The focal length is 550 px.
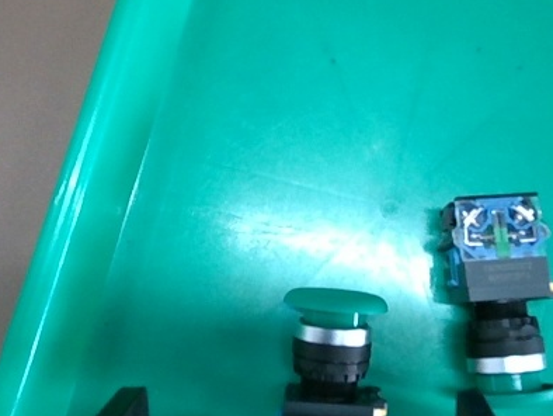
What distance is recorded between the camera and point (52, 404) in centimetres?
21.8

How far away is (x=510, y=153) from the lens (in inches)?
8.98

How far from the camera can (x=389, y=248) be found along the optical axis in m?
0.226

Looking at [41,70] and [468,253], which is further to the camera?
[41,70]

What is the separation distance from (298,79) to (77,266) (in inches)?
4.63

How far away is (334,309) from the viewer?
19.4 cm

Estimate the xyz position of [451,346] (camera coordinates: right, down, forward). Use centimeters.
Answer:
(7.3, 5.8, 21.9)

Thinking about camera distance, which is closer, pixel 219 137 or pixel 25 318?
pixel 25 318

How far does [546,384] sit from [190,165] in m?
0.175

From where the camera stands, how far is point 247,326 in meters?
0.225

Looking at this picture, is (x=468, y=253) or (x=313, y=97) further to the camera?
(x=313, y=97)

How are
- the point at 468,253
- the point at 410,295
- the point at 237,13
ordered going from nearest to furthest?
the point at 468,253 → the point at 410,295 → the point at 237,13

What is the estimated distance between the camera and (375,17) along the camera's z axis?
240 millimetres

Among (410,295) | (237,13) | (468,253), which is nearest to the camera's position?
(468,253)

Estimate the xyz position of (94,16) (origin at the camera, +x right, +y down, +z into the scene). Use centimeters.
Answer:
(-7.9, -8.4, 24.8)

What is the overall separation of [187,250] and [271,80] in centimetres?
8.1

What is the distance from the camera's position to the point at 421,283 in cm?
22.3

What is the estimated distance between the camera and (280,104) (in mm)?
237

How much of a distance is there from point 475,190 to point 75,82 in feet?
0.585

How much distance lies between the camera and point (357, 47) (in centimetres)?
23.9

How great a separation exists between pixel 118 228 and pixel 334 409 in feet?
0.371

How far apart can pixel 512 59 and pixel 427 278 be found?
10.7 cm

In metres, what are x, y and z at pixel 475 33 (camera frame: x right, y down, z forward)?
(0.090, -0.079, 0.237)
